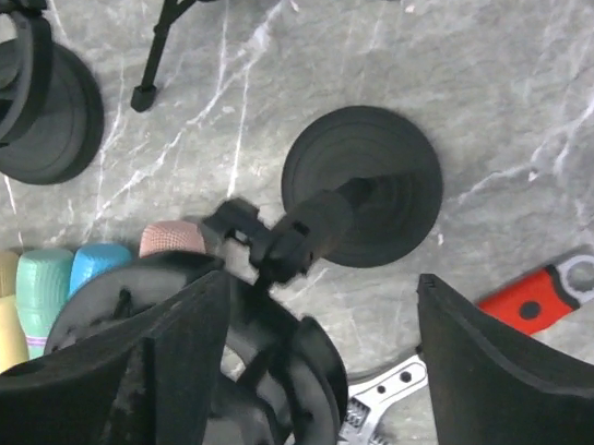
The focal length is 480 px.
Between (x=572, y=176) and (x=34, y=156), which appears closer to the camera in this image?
(x=572, y=176)

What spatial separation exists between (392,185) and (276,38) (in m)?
0.129

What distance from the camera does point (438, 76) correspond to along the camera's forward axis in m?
0.302

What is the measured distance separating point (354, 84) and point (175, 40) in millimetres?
134

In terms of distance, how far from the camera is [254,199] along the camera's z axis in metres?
0.350

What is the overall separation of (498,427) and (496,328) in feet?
0.092

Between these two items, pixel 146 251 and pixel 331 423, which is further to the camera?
pixel 146 251

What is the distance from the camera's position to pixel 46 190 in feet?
1.299

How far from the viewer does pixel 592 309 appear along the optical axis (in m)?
0.299

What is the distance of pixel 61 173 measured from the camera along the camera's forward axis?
0.376m

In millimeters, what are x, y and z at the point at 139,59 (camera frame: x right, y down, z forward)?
(-115, -120, 357)

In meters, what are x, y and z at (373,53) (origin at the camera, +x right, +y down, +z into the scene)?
(0.051, -0.112, 0.311)

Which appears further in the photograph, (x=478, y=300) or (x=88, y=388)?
(x=478, y=300)

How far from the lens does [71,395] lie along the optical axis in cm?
6.6

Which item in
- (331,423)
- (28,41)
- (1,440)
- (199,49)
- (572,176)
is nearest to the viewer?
(1,440)

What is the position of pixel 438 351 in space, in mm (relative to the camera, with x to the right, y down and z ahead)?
(34, 31, 112)

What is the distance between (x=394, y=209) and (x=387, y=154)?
3.7cm

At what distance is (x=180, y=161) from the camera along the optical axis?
1.183 ft

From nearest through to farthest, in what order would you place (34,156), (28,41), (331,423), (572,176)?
(331,423) < (28,41) < (572,176) < (34,156)

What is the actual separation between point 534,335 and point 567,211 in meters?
0.088

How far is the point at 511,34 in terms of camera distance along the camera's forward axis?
286 millimetres

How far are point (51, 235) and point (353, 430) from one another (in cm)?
28.4

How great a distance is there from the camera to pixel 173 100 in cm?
35.4
